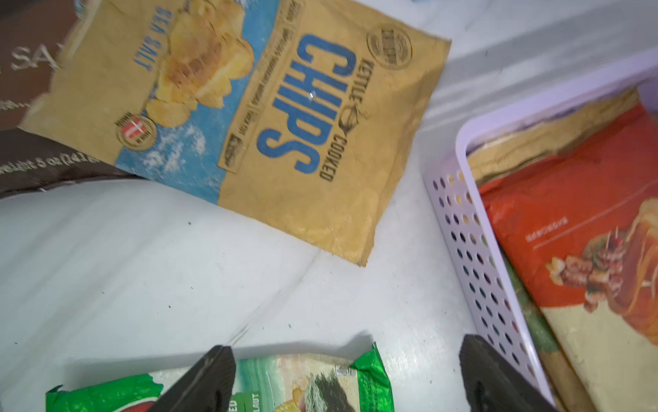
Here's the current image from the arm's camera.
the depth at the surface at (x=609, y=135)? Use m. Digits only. 0.199
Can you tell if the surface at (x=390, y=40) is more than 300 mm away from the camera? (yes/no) No
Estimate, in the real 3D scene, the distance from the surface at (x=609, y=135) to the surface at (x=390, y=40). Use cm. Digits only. 19.1
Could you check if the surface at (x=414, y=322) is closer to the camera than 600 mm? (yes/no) Yes
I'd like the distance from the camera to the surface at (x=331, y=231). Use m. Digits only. 0.209
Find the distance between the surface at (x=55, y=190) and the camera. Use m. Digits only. 0.220
